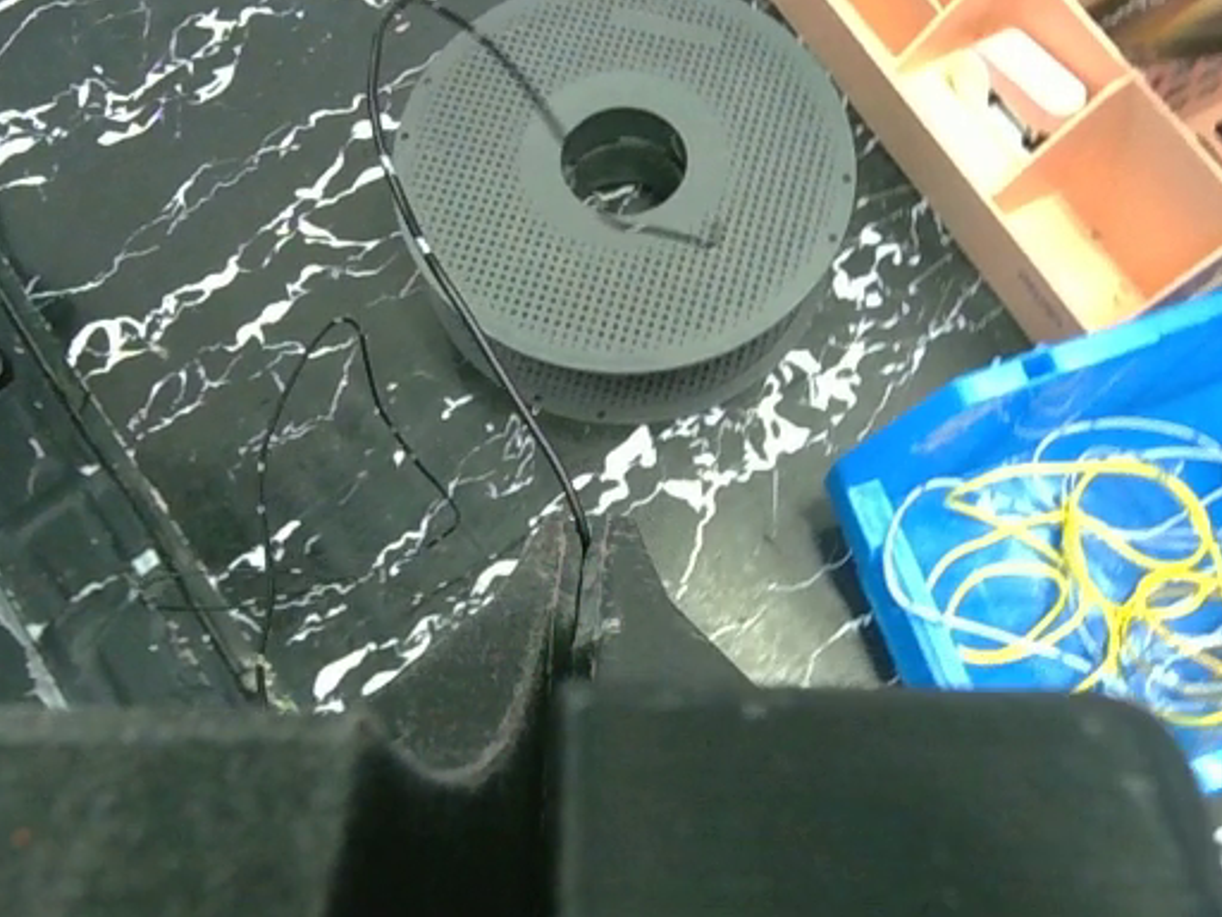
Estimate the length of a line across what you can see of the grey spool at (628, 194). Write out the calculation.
Physical size ≈ 18.8 cm
Edge pixels: (465, 296), (824, 72)
Size in the image = sqrt((824 - 465)^2 + (296 - 72)^2) = 423 px
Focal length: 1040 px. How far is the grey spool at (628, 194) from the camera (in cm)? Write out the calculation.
Depth = focal length * physical size / size in the image = 1040 * 18.8 / 423 = 46.2 cm
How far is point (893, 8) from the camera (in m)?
0.504
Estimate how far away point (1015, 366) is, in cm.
36.4
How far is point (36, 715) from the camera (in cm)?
3.4
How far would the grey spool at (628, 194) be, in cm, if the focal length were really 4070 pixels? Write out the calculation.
Depth = focal length * physical size / size in the image = 4070 * 18.8 / 423 = 180.9 cm
